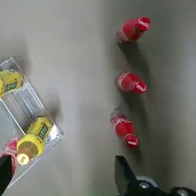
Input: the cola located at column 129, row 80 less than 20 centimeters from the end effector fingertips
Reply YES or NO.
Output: NO
